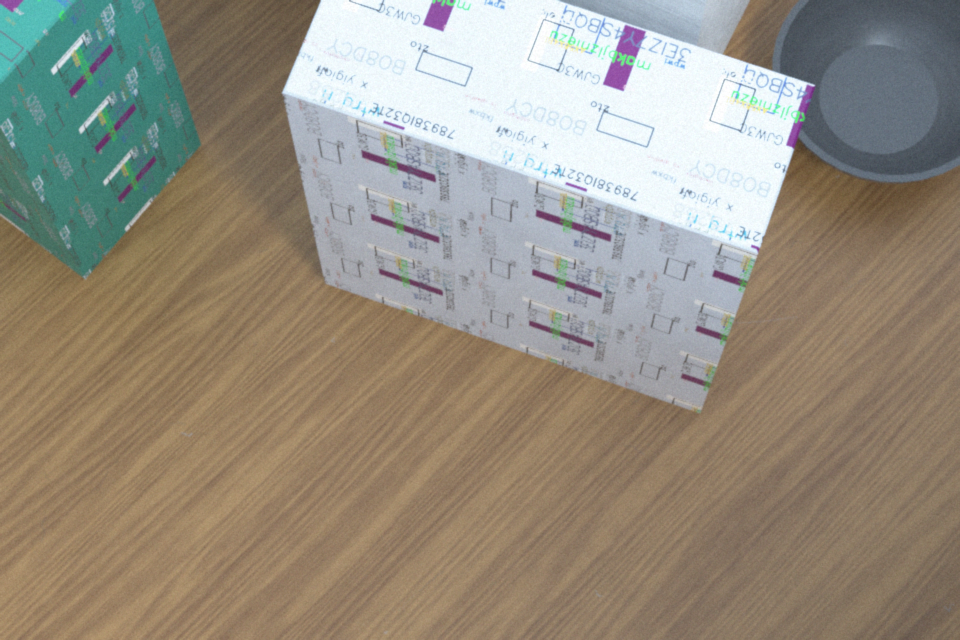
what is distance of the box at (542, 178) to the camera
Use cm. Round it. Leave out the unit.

70

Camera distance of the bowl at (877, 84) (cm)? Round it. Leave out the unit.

92

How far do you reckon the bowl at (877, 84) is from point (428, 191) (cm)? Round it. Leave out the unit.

26

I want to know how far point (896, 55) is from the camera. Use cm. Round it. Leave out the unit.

92

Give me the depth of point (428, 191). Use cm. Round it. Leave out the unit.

75

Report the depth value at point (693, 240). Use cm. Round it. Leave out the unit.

70

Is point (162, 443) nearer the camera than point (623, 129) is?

No

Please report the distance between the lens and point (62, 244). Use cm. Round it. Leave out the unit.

86

